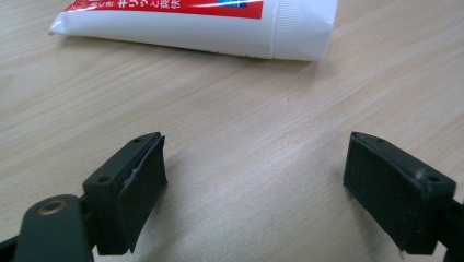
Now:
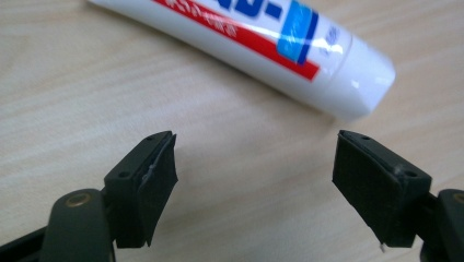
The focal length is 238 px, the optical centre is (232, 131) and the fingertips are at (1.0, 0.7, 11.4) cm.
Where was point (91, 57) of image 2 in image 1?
[65, 77]
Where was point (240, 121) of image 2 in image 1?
[214, 95]
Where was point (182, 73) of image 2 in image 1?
[150, 70]
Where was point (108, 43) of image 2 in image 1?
[81, 64]
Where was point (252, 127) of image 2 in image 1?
[228, 97]
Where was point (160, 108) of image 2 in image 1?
[132, 102]
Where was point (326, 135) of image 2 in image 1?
[312, 87]
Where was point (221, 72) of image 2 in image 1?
[188, 61]
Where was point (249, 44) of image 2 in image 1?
[193, 10]
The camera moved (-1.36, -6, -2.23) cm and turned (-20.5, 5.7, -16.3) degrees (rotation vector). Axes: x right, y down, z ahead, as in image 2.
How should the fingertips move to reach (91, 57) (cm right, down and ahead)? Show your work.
In image 1: (65, 77)
Lens distortion: small
Corrected for the turn = (65, 77) rotated by (20.5, -5.7, 16.3) degrees = (27, -103)
Parallax in y = -103 - 57 = -160 px
Pixels from centre = -103 - 131 = -234 px
Depth = (focal length * move down - pixels from centre * move ahead) / parallax = (238 * (-6) - (-234) * (-2.23)) / (-160) = (-1428 - 521.82) / (-160) = -1949.82 / (-160) = 12.2 cm
Right of the camera = (x - centre x) * depth / focal length = (91 - 232) * 12.2 / 238 = -7.2 cm
Down from the camera = (y - centre y) * depth / focal length = (57 - 131) * 12.2 / 238 = -3.8 cm
Offset = (right, down, depth) - fingertips = (-7.2, -3.8, 12.2) - (1.0, 0.7, 11.4) = (-8.2, -4.5, 0.8) cm
If I closed now, would that point be between the fingertips? no
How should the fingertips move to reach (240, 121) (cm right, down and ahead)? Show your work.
In image 1: (214, 95)
Lens distortion: small
Corrected for the turn = (214, 95) rotated by (20.5, -5.7, 16.3) degrees = (212, -9)
Parallax in y = -9 - 121 = -130 px
Pixels from centre = -9 - 131 = -140 px
Depth = (focal length * move down - pixels from centre * move ahead) / parallax = (238 * (-6) - (-140) * (-2.23)) / (-130) = (-1428 - 312.2) / (-130) = -1740.2 / (-130) = 13.4 cm
Right of the camera = (x - centre x) * depth / focal length = (240 - 232) * 13.4 / 238 = 0.5 cm
Down from the camera = (y - centre y) * depth / focal length = (121 - 131) * 13.4 / 238 = -0.6 cm
Offset = (right, down, depth) - fingertips = (0.5, -0.6, 13.4) - (1.0, 0.7, 11.4) = (-0.5, -1.3, 2.0) cm
If I closed now, would that point be between the fingertips? no
